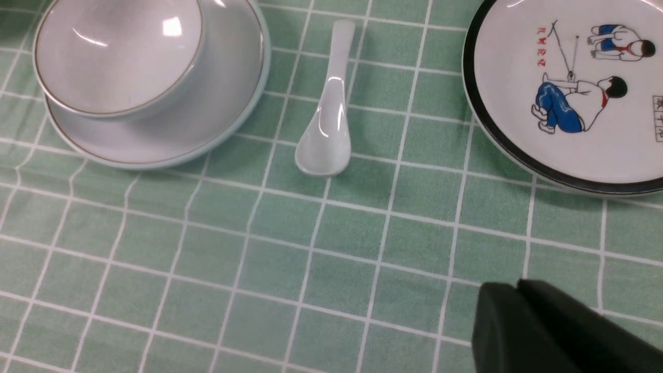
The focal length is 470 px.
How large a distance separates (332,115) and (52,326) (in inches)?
9.85

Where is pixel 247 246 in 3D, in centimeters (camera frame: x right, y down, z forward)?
(-6.7, 3.7, 33.8)

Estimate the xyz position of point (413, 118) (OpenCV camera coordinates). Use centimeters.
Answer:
(5.5, -5.8, 35.6)

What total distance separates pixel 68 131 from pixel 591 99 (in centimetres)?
39.0

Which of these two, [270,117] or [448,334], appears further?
[270,117]

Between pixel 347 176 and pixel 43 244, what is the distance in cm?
23.2

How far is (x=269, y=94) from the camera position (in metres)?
0.372

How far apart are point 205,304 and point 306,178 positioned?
0.114m

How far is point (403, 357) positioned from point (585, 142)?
19.8 cm

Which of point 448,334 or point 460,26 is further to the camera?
point 460,26

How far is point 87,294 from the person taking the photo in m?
0.338

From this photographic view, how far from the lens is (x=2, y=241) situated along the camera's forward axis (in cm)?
35.5

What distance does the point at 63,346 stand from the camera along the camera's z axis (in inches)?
12.93

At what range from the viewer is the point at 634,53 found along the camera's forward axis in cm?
35.3

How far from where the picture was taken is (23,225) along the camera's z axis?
1.172 feet

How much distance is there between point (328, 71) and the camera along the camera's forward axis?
0.365m

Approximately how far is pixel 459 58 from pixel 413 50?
36mm

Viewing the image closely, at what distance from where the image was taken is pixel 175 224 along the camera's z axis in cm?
34.7

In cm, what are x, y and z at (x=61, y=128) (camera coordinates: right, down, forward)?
(-21.1, -5.1, 35.7)

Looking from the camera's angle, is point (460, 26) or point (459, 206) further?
point (460, 26)

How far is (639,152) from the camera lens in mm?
330
